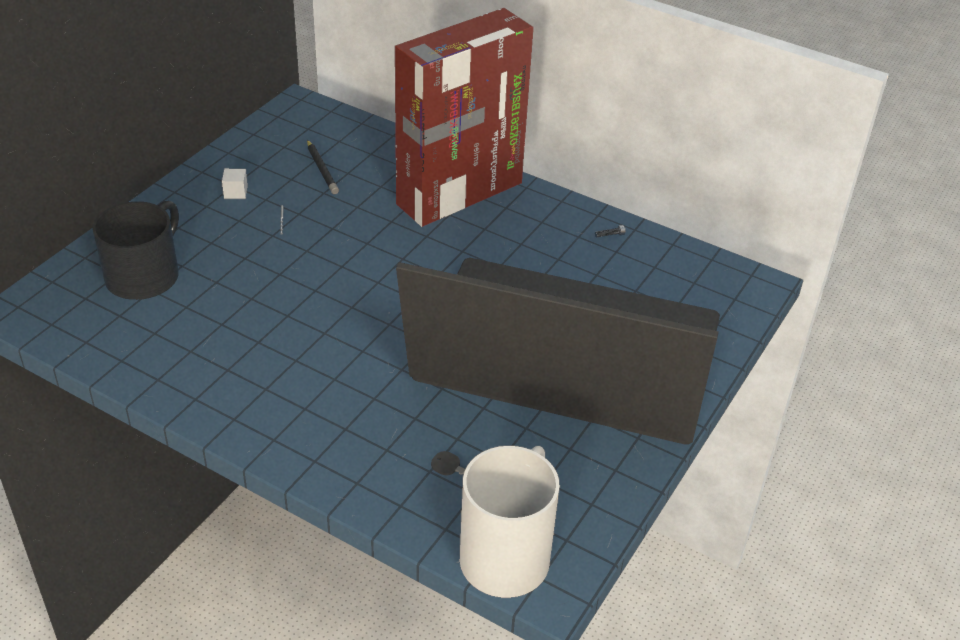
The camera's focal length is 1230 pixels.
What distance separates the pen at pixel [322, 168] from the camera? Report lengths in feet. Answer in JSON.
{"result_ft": 5.3}

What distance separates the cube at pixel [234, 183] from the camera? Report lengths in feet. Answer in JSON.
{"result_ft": 5.1}

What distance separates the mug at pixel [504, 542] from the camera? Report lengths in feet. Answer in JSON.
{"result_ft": 3.6}

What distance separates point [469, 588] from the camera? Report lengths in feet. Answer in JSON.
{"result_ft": 3.8}

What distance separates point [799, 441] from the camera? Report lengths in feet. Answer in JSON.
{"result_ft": 7.3}

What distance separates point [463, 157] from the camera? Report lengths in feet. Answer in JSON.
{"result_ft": 5.0}

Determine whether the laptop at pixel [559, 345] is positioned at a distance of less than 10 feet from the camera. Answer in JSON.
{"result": true}

